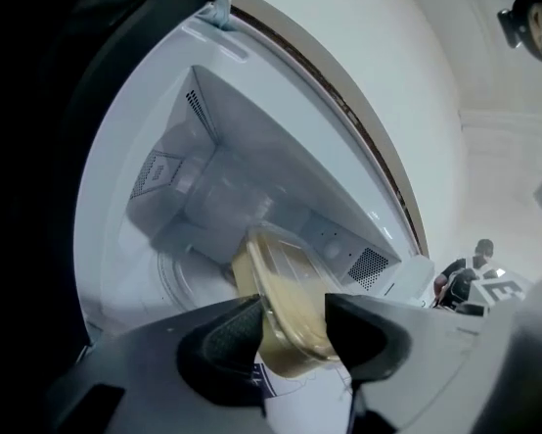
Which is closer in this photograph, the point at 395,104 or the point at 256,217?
the point at 256,217

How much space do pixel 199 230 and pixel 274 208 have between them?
180 mm

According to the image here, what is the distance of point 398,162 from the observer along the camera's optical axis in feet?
1.73

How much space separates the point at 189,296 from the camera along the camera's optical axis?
0.464ft

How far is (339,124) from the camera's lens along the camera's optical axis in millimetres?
75

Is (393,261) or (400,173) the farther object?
(400,173)

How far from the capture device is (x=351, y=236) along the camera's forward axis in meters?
0.25

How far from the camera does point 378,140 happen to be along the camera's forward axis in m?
0.52

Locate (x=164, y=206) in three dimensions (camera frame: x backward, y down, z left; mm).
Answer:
(-230, -19, 182)

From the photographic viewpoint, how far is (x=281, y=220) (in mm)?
379

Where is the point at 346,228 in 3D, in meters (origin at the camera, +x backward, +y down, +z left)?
(-0.265, 0.023, -0.148)

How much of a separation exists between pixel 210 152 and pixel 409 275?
0.41 m

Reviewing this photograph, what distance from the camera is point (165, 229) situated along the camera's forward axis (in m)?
0.22

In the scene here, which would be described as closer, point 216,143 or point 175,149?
point 175,149

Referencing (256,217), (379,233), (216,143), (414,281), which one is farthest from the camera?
(256,217)

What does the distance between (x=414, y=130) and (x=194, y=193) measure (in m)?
0.96

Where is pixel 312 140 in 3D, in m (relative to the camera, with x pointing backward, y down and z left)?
(-0.075, -0.043, -0.022)

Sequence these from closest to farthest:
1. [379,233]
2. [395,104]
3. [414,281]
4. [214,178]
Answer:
[379,233], [414,281], [214,178], [395,104]

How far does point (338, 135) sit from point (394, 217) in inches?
4.02

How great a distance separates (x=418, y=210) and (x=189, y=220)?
117.8cm

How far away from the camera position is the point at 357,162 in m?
0.09

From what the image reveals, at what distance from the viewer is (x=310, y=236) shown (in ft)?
1.12

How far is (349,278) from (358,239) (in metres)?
0.07
